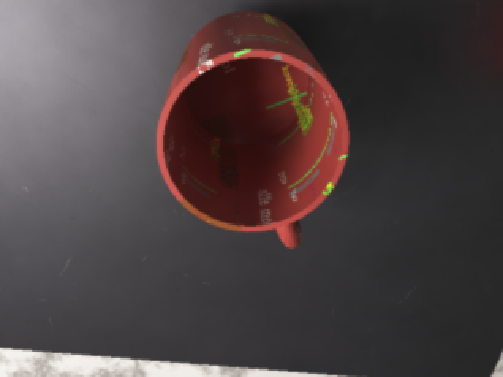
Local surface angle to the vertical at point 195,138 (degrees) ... 2
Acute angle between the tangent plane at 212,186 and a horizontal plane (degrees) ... 89
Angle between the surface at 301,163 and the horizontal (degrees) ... 89
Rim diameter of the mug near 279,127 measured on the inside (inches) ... 3.0
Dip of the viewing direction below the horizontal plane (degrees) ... 64
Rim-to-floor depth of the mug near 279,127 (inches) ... 3.9
